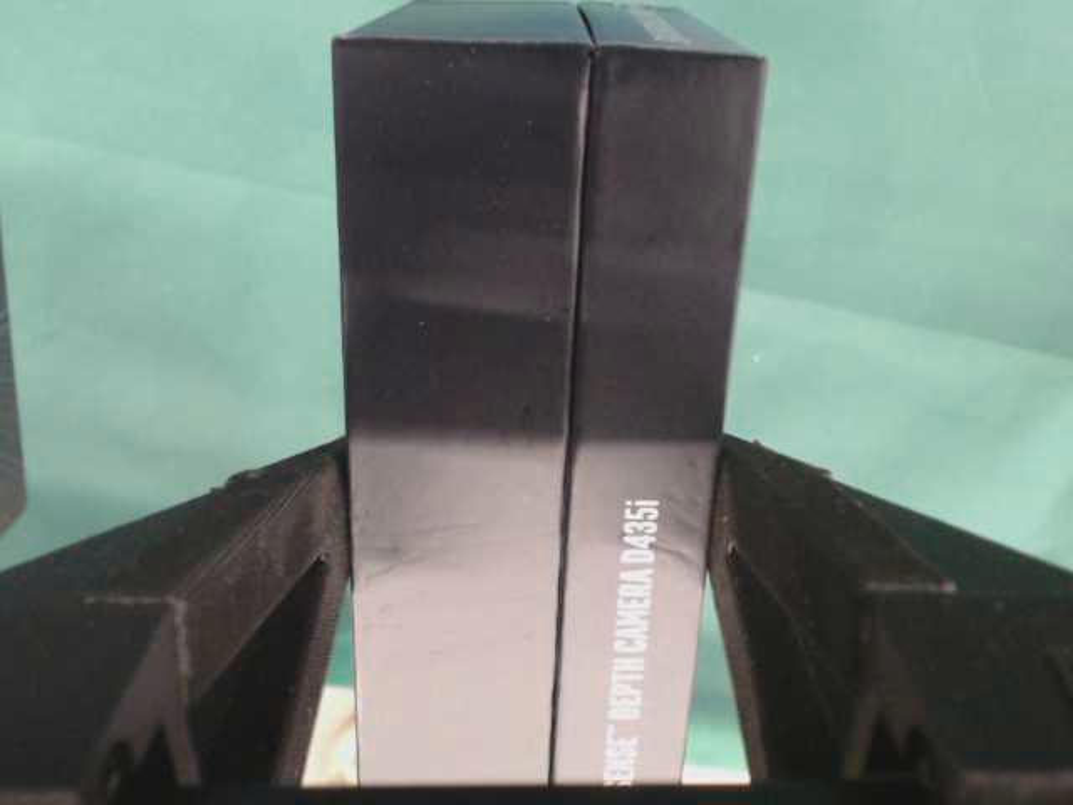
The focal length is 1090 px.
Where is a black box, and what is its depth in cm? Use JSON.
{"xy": [676, 91], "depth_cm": 12.1}
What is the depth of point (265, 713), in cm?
12.1
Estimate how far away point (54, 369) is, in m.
0.511
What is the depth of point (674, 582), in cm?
14.8
